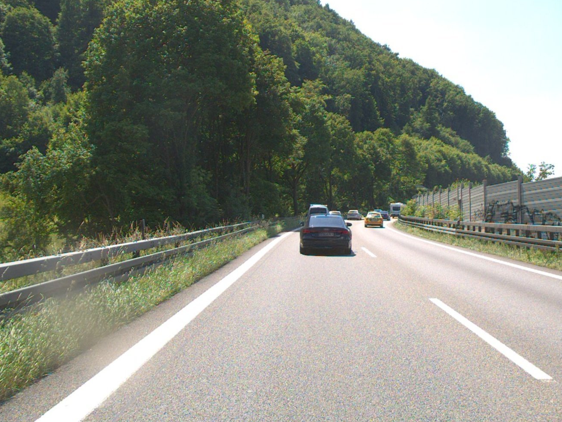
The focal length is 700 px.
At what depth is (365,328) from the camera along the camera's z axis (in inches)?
357

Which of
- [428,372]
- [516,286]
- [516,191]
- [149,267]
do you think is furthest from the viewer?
[516,191]

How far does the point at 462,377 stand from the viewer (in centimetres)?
631

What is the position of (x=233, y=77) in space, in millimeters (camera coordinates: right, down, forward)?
(-3045, -8174, 45103)

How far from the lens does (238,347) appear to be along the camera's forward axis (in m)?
7.80

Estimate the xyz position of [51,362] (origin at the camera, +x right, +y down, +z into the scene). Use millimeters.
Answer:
(-2170, 1367, 6799)

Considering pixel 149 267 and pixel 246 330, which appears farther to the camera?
pixel 149 267

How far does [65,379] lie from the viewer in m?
6.39

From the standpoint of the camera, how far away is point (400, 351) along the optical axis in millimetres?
7548

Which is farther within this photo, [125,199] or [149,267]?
[125,199]

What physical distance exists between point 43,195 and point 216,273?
24.8 meters

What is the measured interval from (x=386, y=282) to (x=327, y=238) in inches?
337

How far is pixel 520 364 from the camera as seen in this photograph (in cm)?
698

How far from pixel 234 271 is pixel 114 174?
86.1 feet

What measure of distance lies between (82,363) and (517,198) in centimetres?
3140

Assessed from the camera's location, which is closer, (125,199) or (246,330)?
(246,330)

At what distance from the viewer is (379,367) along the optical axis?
694 centimetres

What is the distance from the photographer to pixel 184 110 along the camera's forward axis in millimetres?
45902

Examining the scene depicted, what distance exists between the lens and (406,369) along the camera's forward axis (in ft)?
21.8

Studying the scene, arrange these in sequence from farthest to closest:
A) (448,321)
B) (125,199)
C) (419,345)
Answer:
1. (125,199)
2. (448,321)
3. (419,345)

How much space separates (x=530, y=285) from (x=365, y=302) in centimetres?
498

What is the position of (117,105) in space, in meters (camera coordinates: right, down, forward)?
(-9.72, -6.02, 42.33)

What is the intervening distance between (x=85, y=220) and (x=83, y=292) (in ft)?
120
